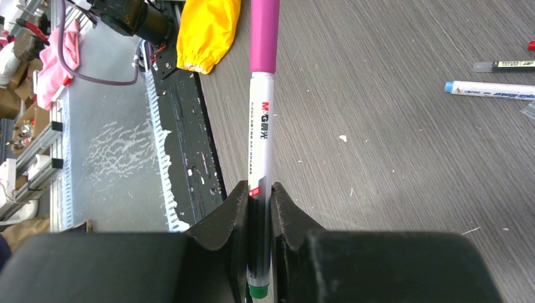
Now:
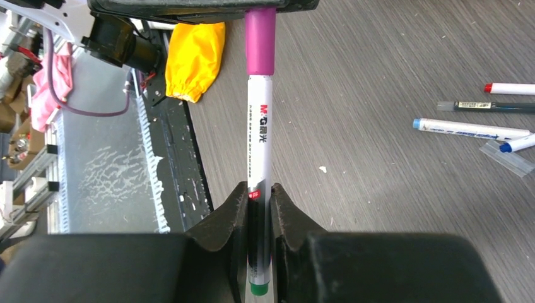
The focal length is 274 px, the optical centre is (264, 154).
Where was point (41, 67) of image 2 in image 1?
[48, 44]
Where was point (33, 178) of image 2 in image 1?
[36, 155]
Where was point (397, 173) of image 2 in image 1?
[425, 140]
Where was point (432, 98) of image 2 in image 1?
[467, 59]
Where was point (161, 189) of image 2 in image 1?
[169, 163]
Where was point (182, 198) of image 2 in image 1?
[190, 172]
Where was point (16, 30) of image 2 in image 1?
[23, 8]
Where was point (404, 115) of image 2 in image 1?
[434, 79]
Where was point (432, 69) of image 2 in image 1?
[467, 29]
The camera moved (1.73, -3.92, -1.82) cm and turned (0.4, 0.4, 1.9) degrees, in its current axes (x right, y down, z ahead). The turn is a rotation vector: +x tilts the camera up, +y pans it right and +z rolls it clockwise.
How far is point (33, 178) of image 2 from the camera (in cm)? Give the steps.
Same point in image 1: (36, 155)
Lens distortion: small
Without the rotation = (36, 155) rotated by (-0.4, -0.4, -1.9) degrees = (33, 165)
Disparity in y = 165 - 178 = -13 px
Pixels from centre = 165 - 154 = 11 px
Depth = (focal length * move down - pixels from centre * move ahead) / disparity = (274 * (-3.92) - 11 * (-1.82)) / (-13) = (-1074.08 - (-20.02)) / (-13) = -1054.06 / (-13) = 81.1 cm
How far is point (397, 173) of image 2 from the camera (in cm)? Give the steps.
Same point in image 1: (425, 140)
Lens distortion: small
Without the rotation = (425, 140) rotated by (-0.4, -0.4, -1.9) degrees = (422, 137)
Disparity in y = 137 - 173 = -36 px
Pixels from centre = 137 - 154 = -17 px
Depth = (focal length * move down - pixels from centre * move ahead) / disparity = (274 * (-3.92) - (-17) * (-1.82)) / (-36) = (-1074.08 - 30.94) / (-36) = -1105.02 / (-36) = 30.7 cm
